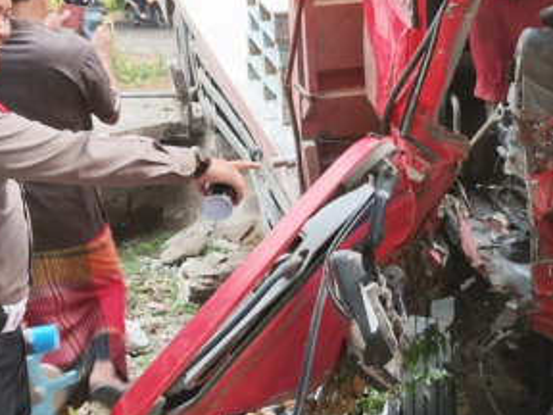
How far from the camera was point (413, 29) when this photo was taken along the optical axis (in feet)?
10.7

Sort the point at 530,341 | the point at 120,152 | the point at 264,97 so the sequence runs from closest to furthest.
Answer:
the point at 120,152 → the point at 530,341 → the point at 264,97

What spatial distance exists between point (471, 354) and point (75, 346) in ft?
5.17

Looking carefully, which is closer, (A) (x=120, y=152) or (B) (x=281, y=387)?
(A) (x=120, y=152)

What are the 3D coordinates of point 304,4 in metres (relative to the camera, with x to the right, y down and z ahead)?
(0.12, -0.90, 4.47)

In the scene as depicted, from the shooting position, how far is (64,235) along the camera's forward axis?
4043 mm

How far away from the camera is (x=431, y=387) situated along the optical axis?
397 centimetres

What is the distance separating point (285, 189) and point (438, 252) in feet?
6.20

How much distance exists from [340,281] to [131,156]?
63 cm

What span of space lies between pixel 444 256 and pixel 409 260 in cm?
18

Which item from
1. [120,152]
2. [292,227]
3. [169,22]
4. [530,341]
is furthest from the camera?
[169,22]

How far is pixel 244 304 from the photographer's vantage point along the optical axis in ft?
9.84

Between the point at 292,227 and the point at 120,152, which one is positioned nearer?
the point at 120,152

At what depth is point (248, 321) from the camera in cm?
295

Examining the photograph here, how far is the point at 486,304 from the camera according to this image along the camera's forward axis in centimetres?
378

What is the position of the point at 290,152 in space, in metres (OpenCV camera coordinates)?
(0.08, -0.30, 5.60)

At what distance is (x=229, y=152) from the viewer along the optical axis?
326 inches

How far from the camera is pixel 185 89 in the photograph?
9059 millimetres

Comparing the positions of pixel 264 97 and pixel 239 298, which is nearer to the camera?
pixel 239 298

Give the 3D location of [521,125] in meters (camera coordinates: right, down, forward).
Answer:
(0.71, -0.24, 2.92)

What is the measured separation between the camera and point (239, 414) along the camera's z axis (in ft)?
11.0

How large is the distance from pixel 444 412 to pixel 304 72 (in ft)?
5.42

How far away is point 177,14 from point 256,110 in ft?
9.12
